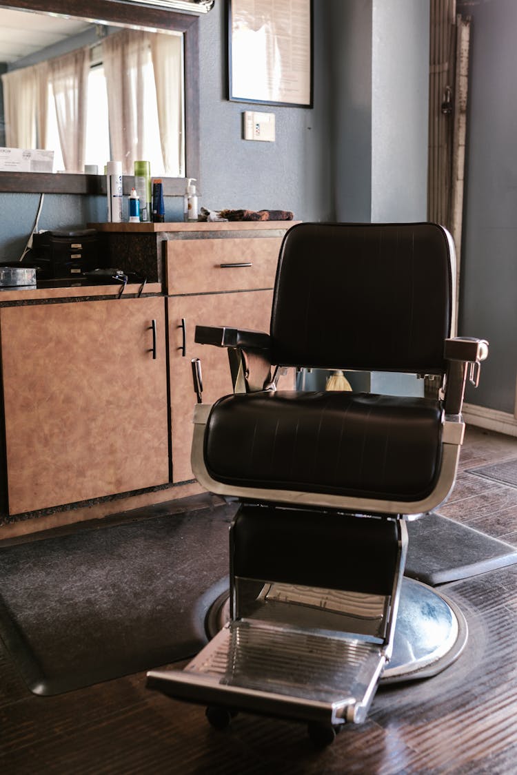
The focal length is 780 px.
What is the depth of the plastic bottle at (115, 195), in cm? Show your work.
Edges: (114, 161), (114, 223)
Physical size ~ 24.1 cm
Size in pixels = 223 - 161 = 62 px
Distance from the camera = focal length * physical size / size in pixels = 780 * 24.1 / 62 = 303.2 cm
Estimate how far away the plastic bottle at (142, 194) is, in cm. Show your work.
Edges: (142, 160), (142, 221)
Physical size ~ 24.2 cm
Size in pixels = 221 - 160 = 61 px
Distance from the camera = focal length * physical size / size in pixels = 780 * 24.2 / 61 = 309.4 cm
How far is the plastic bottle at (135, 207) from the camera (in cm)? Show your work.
Edges: (134, 188), (134, 222)
Physical size ~ 13.4 cm
Size in pixels = 222 - 188 = 34 px
Distance from the camera = focal length * physical size / size in pixels = 780 * 13.4 / 34 = 307.4 cm
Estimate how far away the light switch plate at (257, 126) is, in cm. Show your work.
Edges: (242, 126), (275, 126)
Physical size ~ 14.9 cm
Size in pixels = 275 - 242 = 33 px
Distance from the camera = focal length * physical size / size in pixels = 780 * 14.9 / 33 = 352.2 cm
